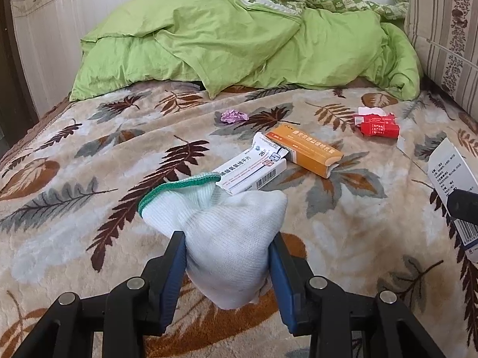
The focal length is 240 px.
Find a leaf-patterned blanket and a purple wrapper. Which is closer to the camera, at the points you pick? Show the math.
Leaf-patterned blanket: pixel (73, 189), depth ≈ 27.6 cm
Purple wrapper: pixel (233, 116), depth ≈ 40.2 cm
Comparison: 27.6 < 40.2
Closer to the camera: leaf-patterned blanket
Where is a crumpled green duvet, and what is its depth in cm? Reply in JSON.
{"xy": [248, 45], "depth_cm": 50.7}
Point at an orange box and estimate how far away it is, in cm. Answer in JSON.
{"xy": [306, 150], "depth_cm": 28.5}
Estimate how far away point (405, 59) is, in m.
0.481
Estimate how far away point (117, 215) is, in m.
0.238
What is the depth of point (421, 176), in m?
0.258
